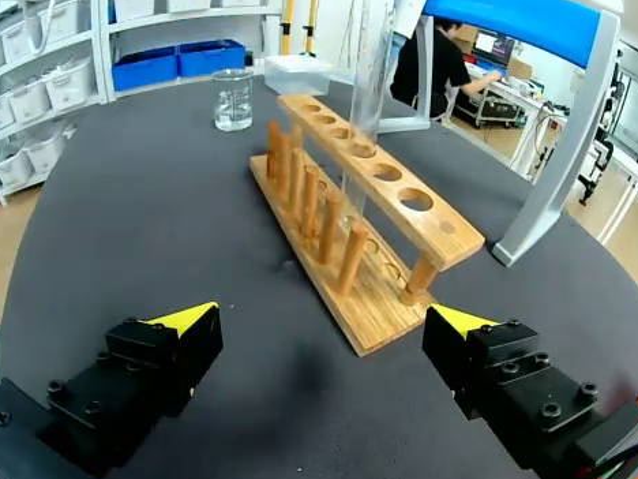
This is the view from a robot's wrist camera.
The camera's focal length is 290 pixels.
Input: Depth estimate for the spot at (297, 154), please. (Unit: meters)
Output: ~0.218 meters
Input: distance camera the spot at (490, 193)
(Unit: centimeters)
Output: ~33.3 centimeters
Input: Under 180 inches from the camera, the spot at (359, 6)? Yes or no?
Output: Yes
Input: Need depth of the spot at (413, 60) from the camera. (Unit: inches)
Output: ~54.8 inches
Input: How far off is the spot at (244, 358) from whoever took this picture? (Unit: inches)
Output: ~6.7 inches
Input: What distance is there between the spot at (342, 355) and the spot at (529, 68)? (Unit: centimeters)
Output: ~386.4 centimeters
